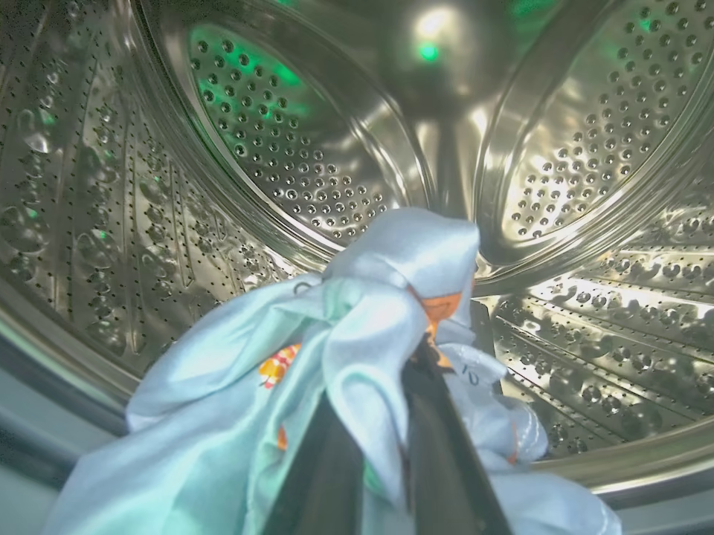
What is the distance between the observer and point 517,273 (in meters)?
0.335

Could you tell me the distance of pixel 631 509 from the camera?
0.133 metres

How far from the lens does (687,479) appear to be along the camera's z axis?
0.130 m

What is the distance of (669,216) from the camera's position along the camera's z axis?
26.4cm

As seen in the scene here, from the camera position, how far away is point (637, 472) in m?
0.142

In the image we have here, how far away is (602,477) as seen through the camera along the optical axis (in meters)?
0.146

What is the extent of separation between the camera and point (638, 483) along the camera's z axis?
0.138m

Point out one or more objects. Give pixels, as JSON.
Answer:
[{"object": "light blue garment", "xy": [396, 261]}, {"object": "steel drum", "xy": [664, 297]}]

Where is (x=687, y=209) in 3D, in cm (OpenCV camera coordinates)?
(25.6, -4.5, 25.3)

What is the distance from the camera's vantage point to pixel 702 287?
9.16 inches
